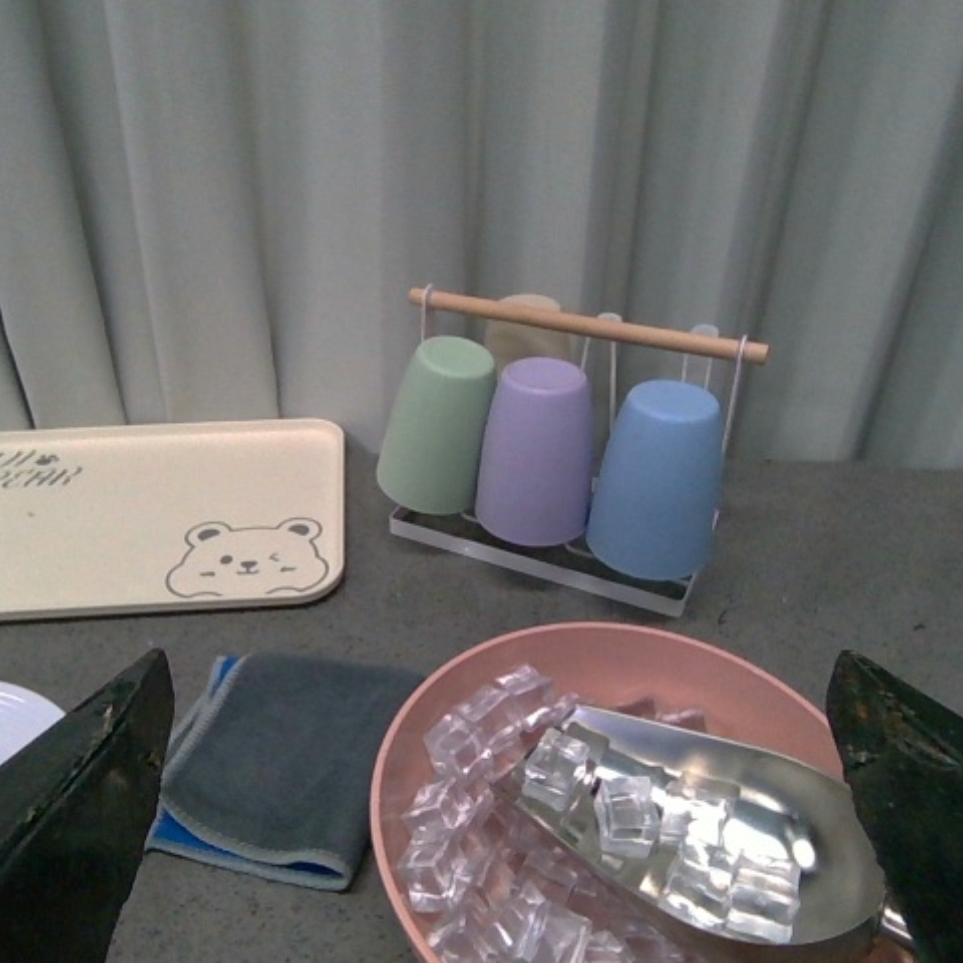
### How much do the fingers need to go left or right to get in line with the pink bowl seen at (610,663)? Reply in plain English.
I need to move sideways to line up with the pink bowl, and the move is 0.085 m to the right.

